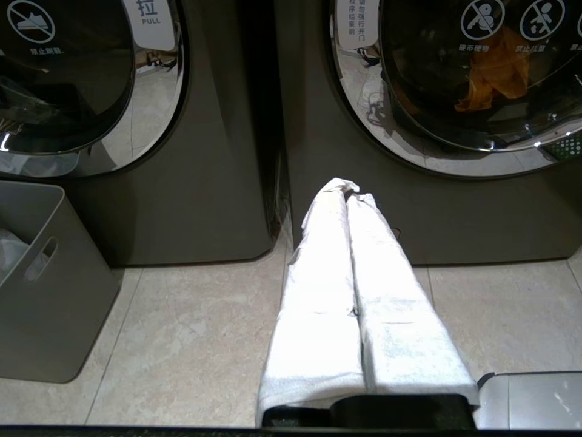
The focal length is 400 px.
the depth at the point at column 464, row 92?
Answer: 24.0 in
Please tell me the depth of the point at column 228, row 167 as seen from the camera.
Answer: 29.2 in
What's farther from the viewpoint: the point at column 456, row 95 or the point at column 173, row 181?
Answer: the point at column 173, row 181
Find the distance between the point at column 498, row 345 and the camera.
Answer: 31.1 in
